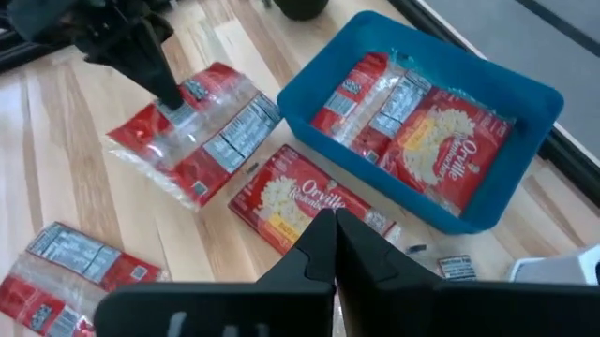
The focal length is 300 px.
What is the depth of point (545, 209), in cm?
32.8
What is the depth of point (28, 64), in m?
0.518
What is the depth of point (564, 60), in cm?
145.4
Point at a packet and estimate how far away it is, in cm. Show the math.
Pixel: (188, 144)
Edges: (149, 176), (244, 77)
Apparent span = √((244 − 149)² + (176 − 77)²) = 137 px
Physical span ≈ 14.4 cm
Depth = focal length × physical span / apparent span = 300 × 14.4 / 137 = 31.5 cm
